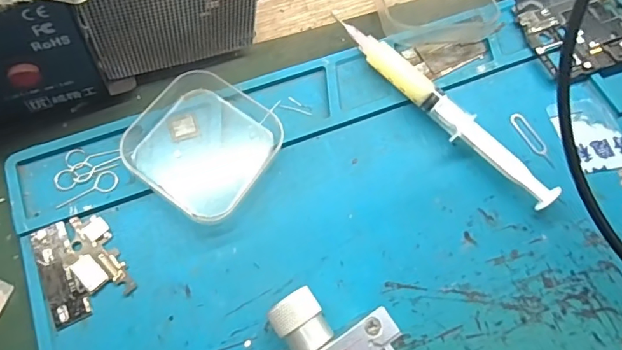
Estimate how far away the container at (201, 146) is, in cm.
22.9
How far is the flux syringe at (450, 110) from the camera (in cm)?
24.5
